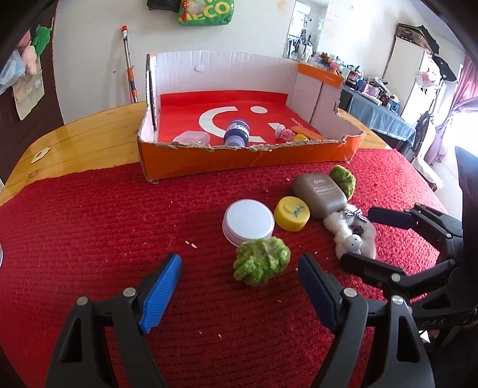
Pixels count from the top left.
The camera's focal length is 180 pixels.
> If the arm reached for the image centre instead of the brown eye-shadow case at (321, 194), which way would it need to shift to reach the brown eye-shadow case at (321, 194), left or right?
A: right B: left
A
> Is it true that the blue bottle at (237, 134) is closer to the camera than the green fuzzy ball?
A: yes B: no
B
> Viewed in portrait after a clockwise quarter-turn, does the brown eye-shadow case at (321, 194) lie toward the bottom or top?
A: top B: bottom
B
